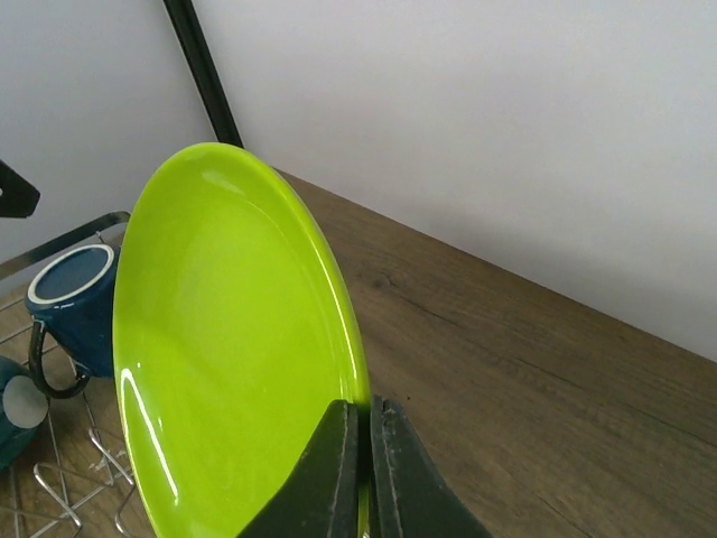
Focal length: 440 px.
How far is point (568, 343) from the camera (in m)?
0.355
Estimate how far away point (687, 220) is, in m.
0.286
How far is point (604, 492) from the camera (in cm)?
26.8
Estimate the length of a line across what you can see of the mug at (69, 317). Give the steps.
True size ~ 12.2 cm
Edge pixels: (66, 397), (73, 251)
Size in the image = sqrt((73 - 66)**2 + (397 - 251)**2) = 146 px
